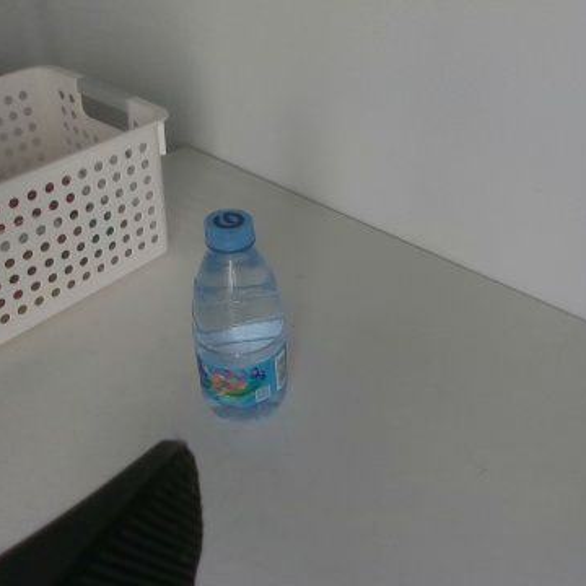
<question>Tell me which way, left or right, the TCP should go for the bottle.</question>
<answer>Left</answer>
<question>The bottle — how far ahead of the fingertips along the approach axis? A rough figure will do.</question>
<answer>363 millimeters</answer>
